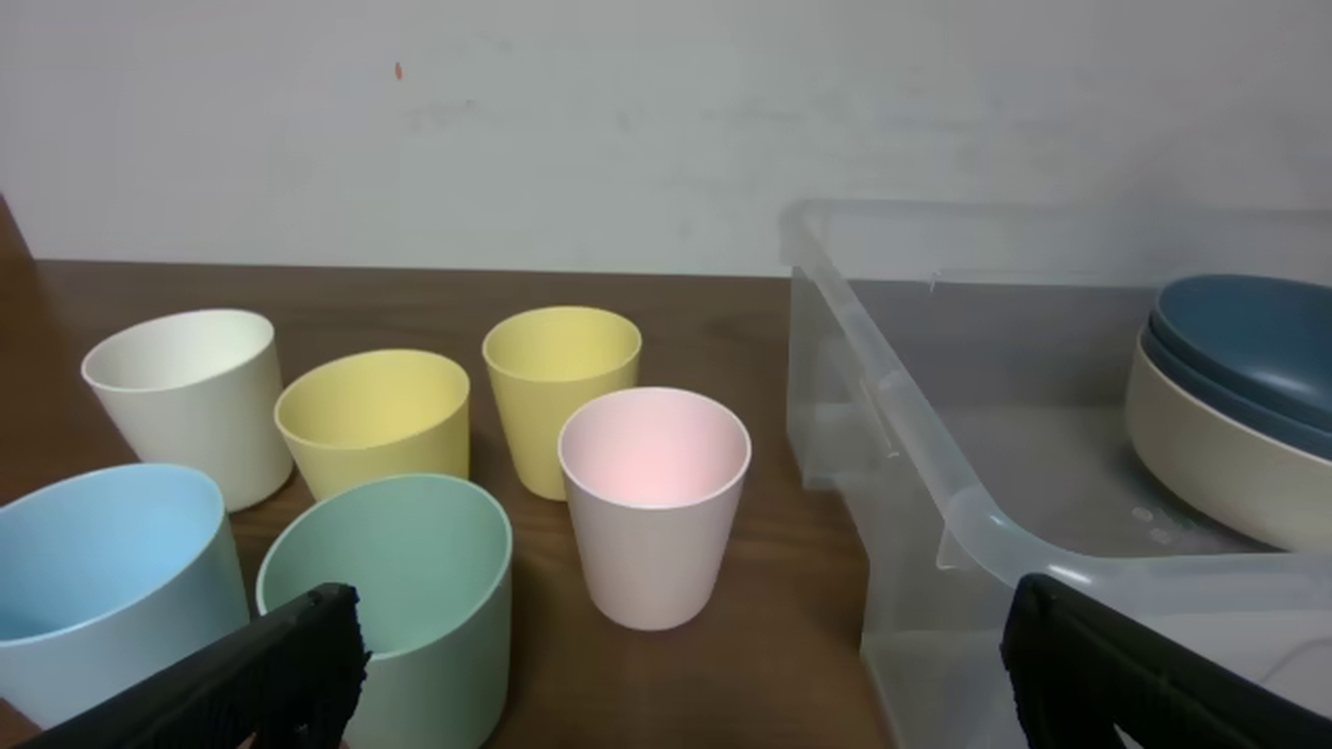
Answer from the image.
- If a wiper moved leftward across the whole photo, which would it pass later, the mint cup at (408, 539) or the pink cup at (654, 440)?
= the mint cup
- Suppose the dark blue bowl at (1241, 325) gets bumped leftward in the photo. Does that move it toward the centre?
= yes
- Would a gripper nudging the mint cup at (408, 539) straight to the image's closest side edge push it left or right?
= left
